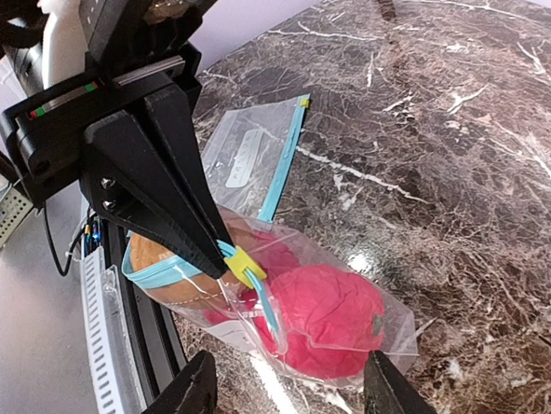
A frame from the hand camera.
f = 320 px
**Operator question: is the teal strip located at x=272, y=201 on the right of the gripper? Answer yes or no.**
No

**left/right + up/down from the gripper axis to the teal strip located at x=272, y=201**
Left: 1.8 cm, then down: 4.4 cm

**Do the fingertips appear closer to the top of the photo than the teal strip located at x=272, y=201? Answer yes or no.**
No

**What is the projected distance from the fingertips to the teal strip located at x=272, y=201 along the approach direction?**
21.9 cm

